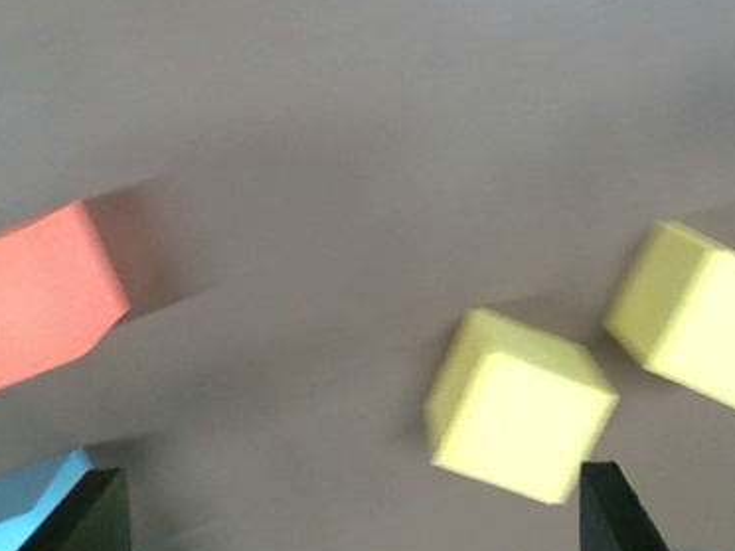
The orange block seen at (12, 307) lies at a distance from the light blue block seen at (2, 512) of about 0.111 m.
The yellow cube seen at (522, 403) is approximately 0.081 m in width.
